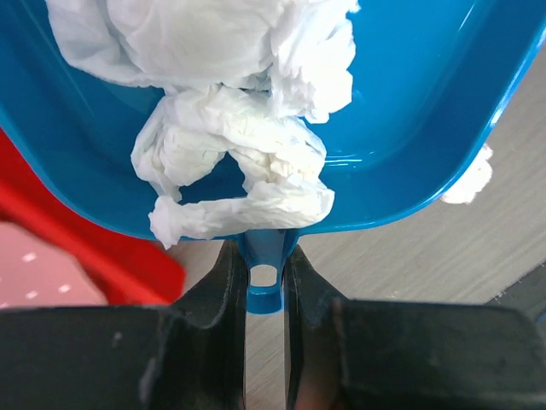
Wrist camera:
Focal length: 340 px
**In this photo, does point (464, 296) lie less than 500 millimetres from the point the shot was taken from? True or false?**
True

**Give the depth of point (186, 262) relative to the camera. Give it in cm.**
31.9 centimetres or so.

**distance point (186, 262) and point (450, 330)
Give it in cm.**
I get 30.6 centimetres.

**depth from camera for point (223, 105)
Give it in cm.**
8.1 centimetres or so.

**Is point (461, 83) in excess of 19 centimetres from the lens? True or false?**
False

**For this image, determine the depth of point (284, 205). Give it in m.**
0.091 metres.

